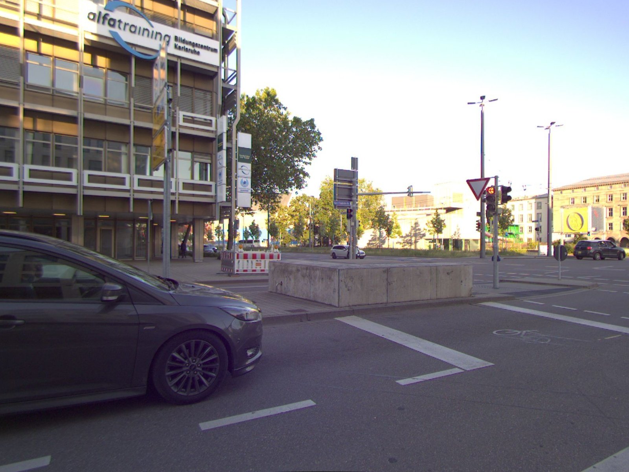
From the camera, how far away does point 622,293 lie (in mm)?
10300

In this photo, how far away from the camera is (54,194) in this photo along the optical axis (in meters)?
21.4

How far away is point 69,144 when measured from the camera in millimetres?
24621

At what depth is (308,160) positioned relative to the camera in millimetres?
35040

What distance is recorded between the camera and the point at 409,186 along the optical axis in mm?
31642

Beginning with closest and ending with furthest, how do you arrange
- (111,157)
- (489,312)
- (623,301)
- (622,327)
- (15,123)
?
(622,327)
(489,312)
(623,301)
(15,123)
(111,157)

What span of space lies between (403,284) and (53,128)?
2170 centimetres

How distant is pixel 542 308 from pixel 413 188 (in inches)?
948

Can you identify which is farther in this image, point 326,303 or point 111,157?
point 111,157

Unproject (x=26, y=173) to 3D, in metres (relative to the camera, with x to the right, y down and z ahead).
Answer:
(-15.01, -3.11, 20.56)

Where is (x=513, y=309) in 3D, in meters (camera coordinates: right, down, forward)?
(4.11, 1.46, 7.89)

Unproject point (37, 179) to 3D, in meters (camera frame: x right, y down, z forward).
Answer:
(-14.59, -2.85, 20.84)

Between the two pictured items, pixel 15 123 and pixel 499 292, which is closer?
pixel 499 292

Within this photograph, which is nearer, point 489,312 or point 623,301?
point 489,312

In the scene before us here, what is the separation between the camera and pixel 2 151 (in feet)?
83.9

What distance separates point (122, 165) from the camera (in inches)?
927

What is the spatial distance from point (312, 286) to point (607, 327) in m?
5.47

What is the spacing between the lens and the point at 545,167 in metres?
43.5

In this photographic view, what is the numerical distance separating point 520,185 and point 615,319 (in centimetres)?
3761

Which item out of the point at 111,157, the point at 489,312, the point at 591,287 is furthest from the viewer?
the point at 111,157

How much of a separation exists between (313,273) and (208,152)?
1997 cm

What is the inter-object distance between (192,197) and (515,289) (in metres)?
19.3

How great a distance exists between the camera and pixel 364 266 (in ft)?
26.1
